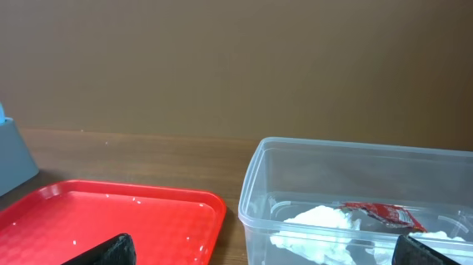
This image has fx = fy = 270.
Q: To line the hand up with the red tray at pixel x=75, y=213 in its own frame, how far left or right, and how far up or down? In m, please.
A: left 0.271, then down 0.171
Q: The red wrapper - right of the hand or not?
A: yep
